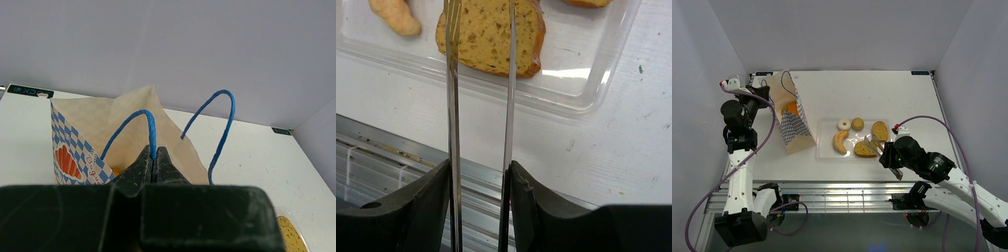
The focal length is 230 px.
1. Do we move right or left to line up with the metal rail at 375,155?
A. right
B. left
B
2. what's the side-to-side gap from the fingers to the brown toast slice at 489,29
(in cm)
0.5 centimetres right
3. What forward advance puts the fingertips level with the brown toast slice at 489,29?
A. 32.6 centimetres
B. 15.7 centimetres
C. 67.7 centimetres
B
